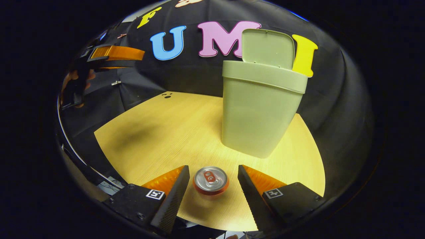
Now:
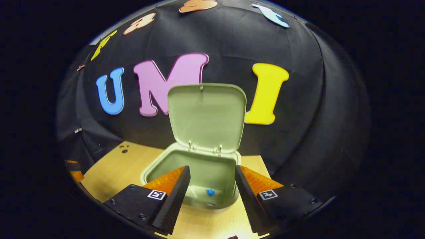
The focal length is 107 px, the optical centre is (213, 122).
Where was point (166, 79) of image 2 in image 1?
[228, 32]
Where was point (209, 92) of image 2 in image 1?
[271, 34]
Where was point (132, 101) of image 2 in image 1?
[190, 49]
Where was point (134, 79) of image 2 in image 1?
[197, 32]
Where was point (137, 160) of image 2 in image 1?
[179, 103]
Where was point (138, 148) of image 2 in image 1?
[183, 94]
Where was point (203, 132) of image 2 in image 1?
[266, 57]
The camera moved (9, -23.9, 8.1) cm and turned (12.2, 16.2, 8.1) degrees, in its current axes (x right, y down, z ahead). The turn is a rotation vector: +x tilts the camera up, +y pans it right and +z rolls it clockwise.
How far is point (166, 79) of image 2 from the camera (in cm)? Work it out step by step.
In image 1: (228, 32)
Lens distortion: too large to triangulate
Depth ≈ 36.9 cm
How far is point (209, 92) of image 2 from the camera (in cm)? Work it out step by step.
In image 1: (271, 34)
Lens distortion: too large to triangulate
Depth ≈ 22.3 cm
